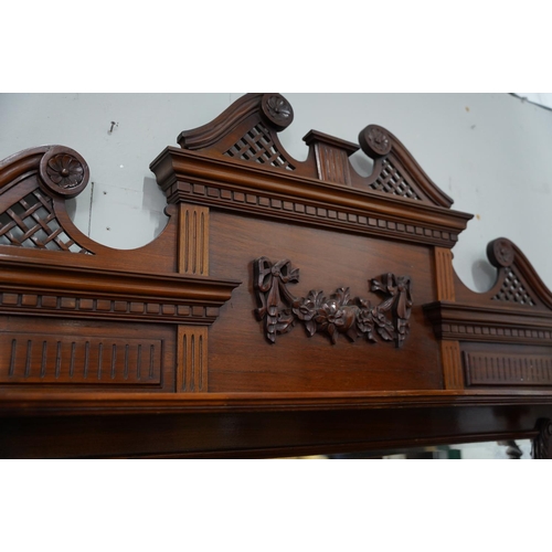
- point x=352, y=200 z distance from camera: 1.7 m.
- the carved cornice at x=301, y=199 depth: 1.7 m.
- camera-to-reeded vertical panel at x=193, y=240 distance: 1.5 m.
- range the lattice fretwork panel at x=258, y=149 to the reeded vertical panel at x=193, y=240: 0.2 m.
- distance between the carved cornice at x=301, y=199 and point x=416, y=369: 0.4 m.
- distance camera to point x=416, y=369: 1.8 m.
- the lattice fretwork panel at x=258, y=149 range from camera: 1.7 m.
